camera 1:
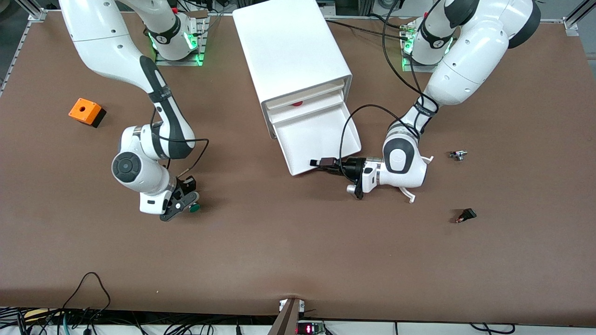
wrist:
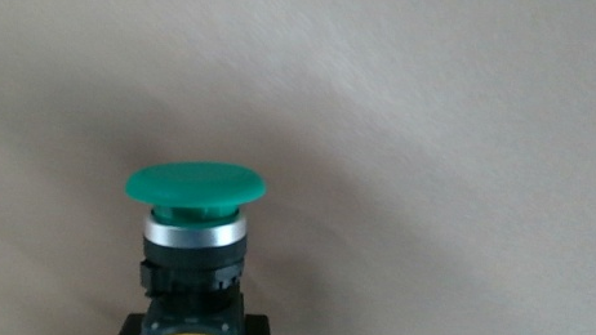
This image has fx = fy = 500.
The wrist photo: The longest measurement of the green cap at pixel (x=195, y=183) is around 36 millimeters.
